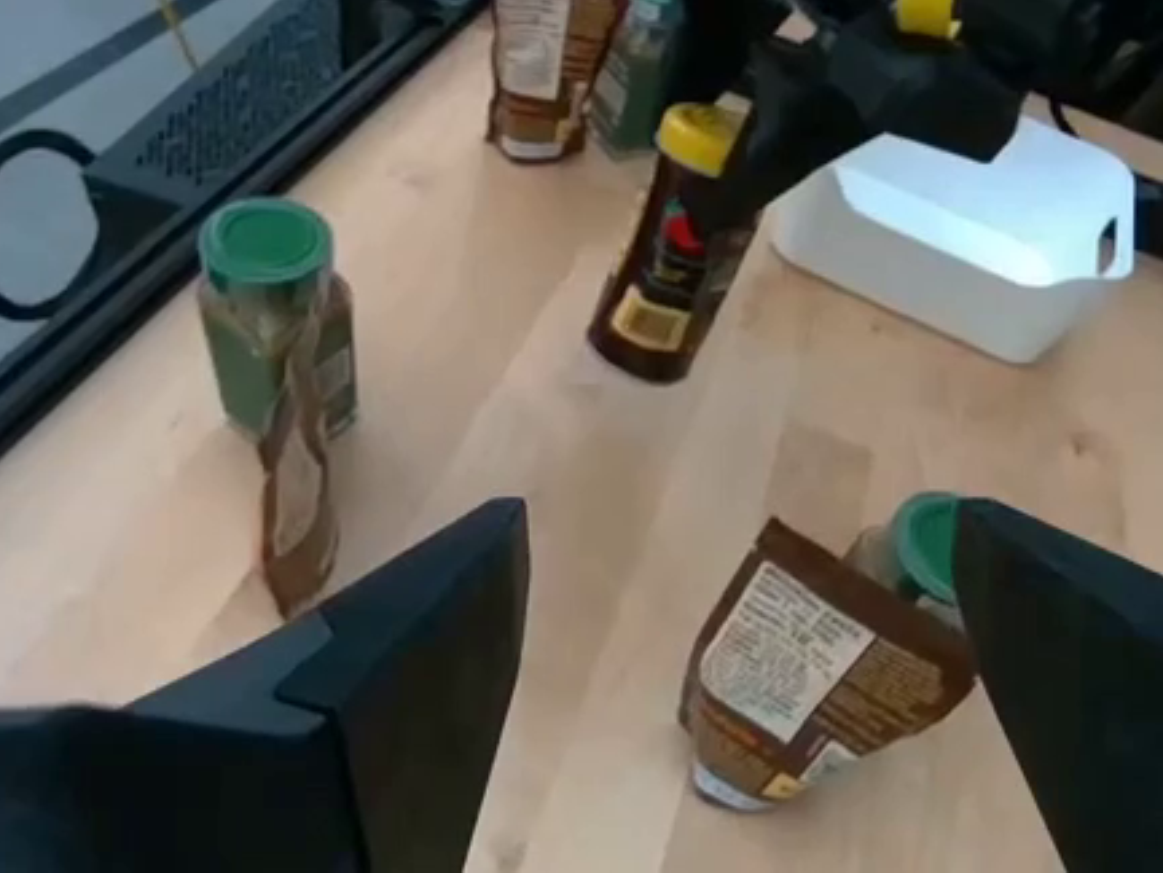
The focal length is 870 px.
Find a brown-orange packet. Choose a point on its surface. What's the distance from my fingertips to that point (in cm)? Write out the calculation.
Where the fingertips would meet: at (738, 551), depth ≈ 11.0 cm
Brown-orange packet: at (812, 672), depth ≈ 27.7 cm
Ahead = object depth − fingertip depth = 27.7 − 11.0 = 16.7 cm
Right of the fingertips ≈ 3.9 cm
Down from the fingertips ≈ 6.8 cm
Distance = √(ahead² + right² + down²) = √(16.7² + 3.9² + 6.8²) = 18.4 cm
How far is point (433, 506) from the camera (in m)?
0.375
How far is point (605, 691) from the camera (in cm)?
34.1
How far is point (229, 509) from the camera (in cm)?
35.3
